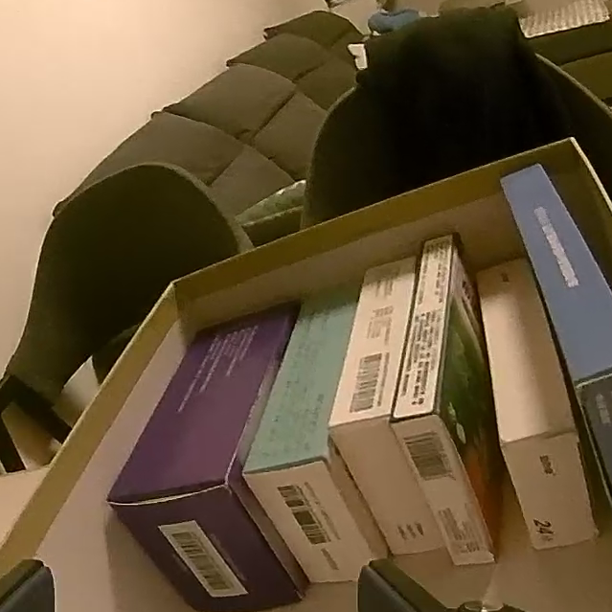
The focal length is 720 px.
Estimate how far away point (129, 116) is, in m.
1.774
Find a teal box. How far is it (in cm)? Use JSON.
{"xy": [296, 432], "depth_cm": 30.3}
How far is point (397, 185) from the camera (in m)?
0.837
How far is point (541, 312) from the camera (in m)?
0.298
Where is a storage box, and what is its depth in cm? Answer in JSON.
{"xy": [85, 432], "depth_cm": 33.1}
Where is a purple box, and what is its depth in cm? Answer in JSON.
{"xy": [200, 451], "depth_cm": 31.9}
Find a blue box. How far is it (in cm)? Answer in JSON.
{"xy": [583, 336], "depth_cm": 19.9}
